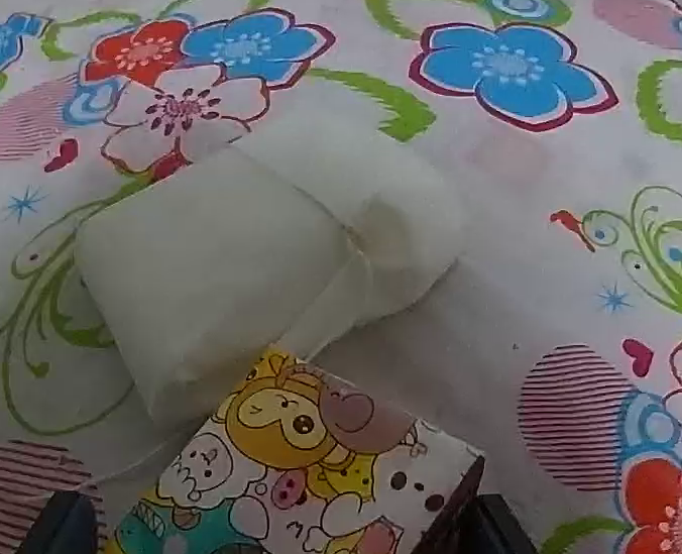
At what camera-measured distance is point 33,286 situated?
0.574 feet

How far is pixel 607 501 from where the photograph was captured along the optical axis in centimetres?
12.0

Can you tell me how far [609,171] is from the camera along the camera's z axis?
0.619ft

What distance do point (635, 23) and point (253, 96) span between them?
188mm

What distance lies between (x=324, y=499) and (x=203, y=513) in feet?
0.07

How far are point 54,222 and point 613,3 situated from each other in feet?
0.92

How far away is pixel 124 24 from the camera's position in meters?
0.29

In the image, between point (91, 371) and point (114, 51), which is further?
point (114, 51)

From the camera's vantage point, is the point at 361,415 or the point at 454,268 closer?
the point at 361,415

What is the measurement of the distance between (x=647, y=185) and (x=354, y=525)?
0.15 m

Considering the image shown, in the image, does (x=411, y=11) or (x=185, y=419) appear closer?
(x=185, y=419)

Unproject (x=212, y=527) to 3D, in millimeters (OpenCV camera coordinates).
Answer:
(-22, 43, 100)

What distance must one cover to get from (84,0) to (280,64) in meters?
0.18

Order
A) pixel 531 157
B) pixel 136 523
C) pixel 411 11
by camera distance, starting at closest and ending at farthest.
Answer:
pixel 136 523
pixel 531 157
pixel 411 11

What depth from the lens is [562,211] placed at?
177mm

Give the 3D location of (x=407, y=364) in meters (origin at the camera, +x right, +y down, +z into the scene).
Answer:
(0.016, 0.021, 0.147)

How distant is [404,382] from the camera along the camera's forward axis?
143 mm

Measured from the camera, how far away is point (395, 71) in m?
0.23

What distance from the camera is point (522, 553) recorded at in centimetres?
9.0

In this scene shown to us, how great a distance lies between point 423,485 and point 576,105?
167 millimetres

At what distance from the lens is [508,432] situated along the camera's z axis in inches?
5.24

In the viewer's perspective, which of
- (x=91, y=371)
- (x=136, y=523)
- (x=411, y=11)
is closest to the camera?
(x=136, y=523)

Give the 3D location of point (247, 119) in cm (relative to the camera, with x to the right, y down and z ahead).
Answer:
(-3.3, -5.8, 21.9)
